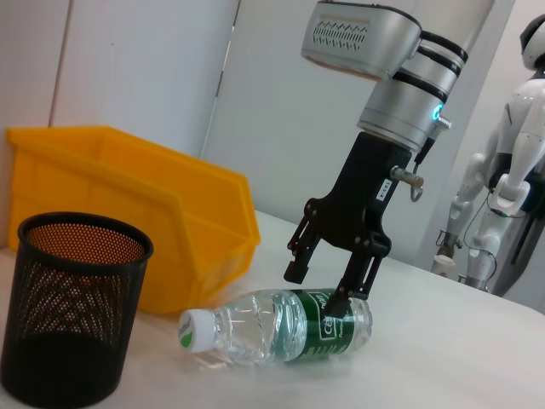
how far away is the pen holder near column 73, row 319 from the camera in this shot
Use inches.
about 12.5 inches

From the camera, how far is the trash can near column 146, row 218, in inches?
about 17.1 inches

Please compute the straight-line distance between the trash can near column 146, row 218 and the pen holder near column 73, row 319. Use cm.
about 13.2 centimetres

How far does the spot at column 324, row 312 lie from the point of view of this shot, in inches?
about 17.1 inches

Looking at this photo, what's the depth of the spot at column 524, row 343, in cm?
about 64.5 centimetres

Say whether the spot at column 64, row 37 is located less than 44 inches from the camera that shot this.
yep

